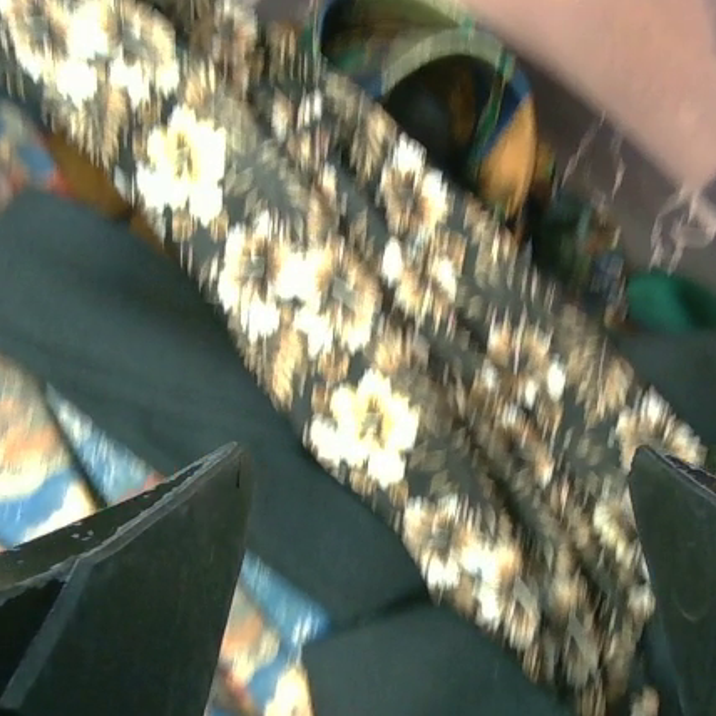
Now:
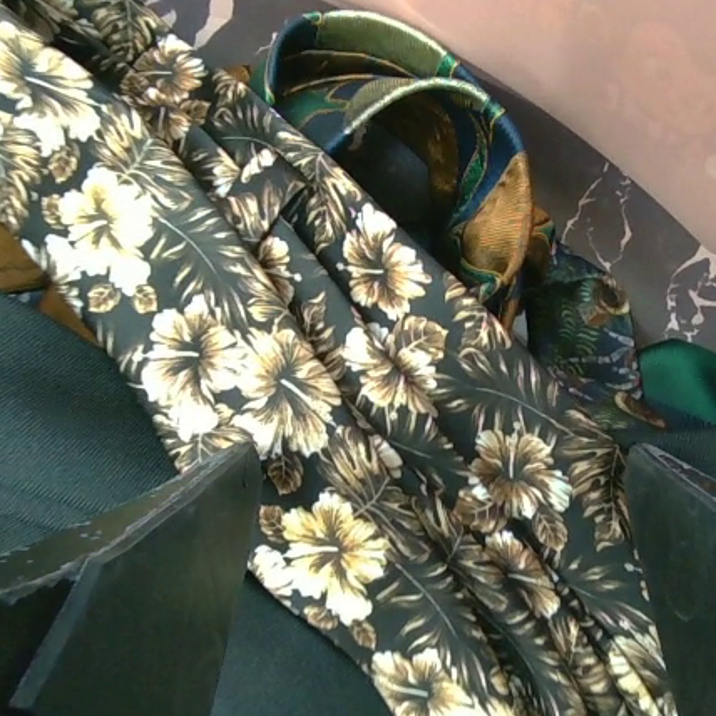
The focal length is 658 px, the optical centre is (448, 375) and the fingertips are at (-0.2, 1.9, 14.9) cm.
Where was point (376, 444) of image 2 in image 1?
[408, 341]
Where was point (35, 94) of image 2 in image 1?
[128, 53]
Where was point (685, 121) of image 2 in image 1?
[660, 75]
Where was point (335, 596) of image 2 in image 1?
[375, 463]
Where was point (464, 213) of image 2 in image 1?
[479, 154]
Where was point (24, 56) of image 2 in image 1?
[121, 18]
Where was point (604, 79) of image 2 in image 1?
[595, 43]
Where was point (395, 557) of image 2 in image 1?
[423, 433]
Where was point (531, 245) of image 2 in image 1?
[534, 182]
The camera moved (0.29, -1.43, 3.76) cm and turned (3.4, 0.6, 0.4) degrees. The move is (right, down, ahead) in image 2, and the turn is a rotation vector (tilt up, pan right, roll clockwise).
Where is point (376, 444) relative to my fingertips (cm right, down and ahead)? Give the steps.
Same point in image 1: (408, 341)
Lens distortion: small
Corrected for the turn = (408, 341) rotated by (-3.4, -0.6, -0.4) degrees = (401, 380)
Disparity in y = 380 - 444 = -64 px
Pixels from centre = 380 - 375 = 5 px
Depth = (focal length × move down - pixels from centre × move ahead) / disparity = (658 × (-1.43) - 5 × 3.76) / (-64) = (-940.94 - 18.8) / (-64) = -959.74 / (-64) = 15.0 cm
Right of the camera = (x - centre x) × depth / focal length = (376 - 448) × 15.0 / 658 = -1.6 cm
Down from the camera = (y - centre y) × depth / focal length = (444 - 375) × 15.0 / 658 = 1.6 cm
From the fingertips = (right, down, depth) - fingertips = (-1.6, 1.6, 15.0) - (-0.2, 1.9, 14.9) = (-1.4, -0.3, 0.1) cm
Between the fingers? yes
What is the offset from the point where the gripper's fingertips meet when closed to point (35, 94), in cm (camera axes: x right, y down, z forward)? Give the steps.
Same point in image 1: (128, 53)
Lens distortion: small
Corrected for the turn = (128, 53) rotated by (-3.4, -0.6, -0.4) degrees = (126, 101)
Disparity in x = 126 - 35 = 91 px
Pixels from centre = 126 - 448 = -322 px
Depth = (focal length × move right - pixels from centre × move ahead) / disparity = (658 × 0.29 - (-322) × 3.76) / 91 = (190.82 - (-1210.72)) / 91 = 1401.54 / 91 = 15.4 cm
Right of the camera ≈ -9.8 cm
Down from the camera ≈ -6.7 cm
From the fingertips = (right, down, depth) - fingertips = (-9.8, -6.7, 15.4) - (-0.2, 1.9, 14.9) = (-9.6, -8.6, 0.5) cm
Between the fingers? no
